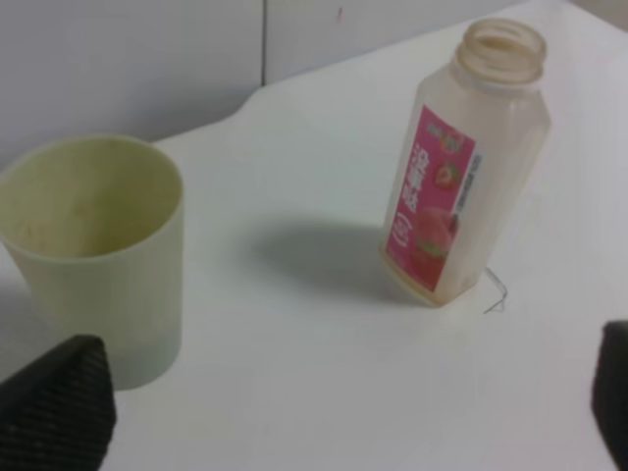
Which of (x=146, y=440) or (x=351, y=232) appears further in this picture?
(x=351, y=232)

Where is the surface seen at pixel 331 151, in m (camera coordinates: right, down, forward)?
(0.009, -0.070, 0.476)

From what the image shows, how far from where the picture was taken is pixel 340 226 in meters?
0.412

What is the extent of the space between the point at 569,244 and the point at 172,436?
0.300 m

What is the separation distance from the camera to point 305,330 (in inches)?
13.43

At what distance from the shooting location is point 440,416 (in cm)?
31.2

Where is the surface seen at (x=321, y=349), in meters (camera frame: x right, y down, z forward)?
(0.001, 0.062, 0.333)

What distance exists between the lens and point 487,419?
12.37 inches

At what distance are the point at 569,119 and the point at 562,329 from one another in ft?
0.882

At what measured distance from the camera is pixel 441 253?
0.328m

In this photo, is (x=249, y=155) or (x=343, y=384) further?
(x=249, y=155)

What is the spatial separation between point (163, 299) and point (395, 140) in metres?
0.284

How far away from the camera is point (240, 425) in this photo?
0.293 m

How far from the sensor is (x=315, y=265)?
38.1 centimetres

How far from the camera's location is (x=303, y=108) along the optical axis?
1.697 ft

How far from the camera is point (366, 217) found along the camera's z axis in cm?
42.2

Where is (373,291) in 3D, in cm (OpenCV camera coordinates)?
(3.4, 3.3, 37.0)

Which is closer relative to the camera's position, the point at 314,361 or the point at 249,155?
the point at 314,361

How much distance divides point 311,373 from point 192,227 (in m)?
0.134

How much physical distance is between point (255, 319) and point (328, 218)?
105 millimetres

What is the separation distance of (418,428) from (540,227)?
20.3 centimetres
